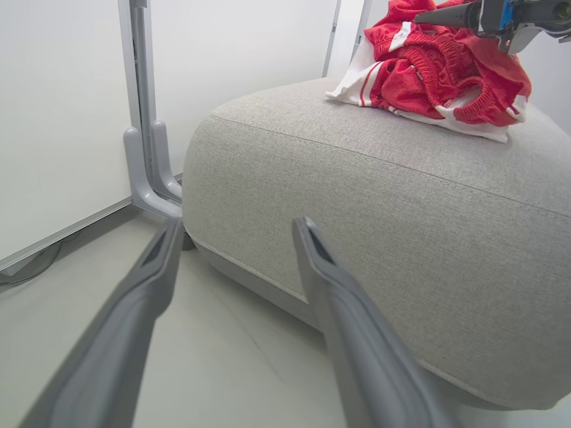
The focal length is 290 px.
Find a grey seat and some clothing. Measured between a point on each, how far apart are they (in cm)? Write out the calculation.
Grey seat: pixel (401, 208), depth ≈ 29.9 cm
Clothing: pixel (430, 77), depth ≈ 33.2 cm
Offset across the image ≈ 16.1 cm
Depth offset = 33.2 - 29.9 = 3.3 cm
Total distance = √(offset across the image² + depth offset²) = √(16.1² + 3.3²) = 16.4 cm
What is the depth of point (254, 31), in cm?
86.2
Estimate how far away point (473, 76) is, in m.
0.319
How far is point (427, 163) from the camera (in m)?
0.299
